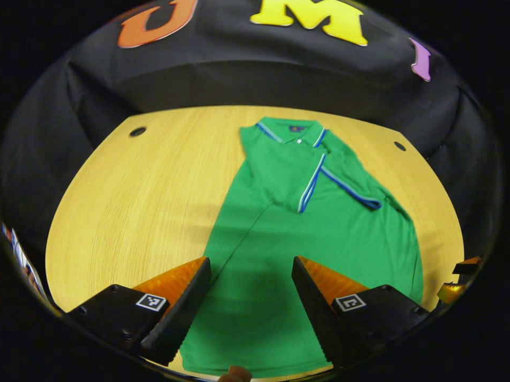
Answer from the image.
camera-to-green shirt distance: 0.24 m
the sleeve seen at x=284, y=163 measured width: 0.13 m
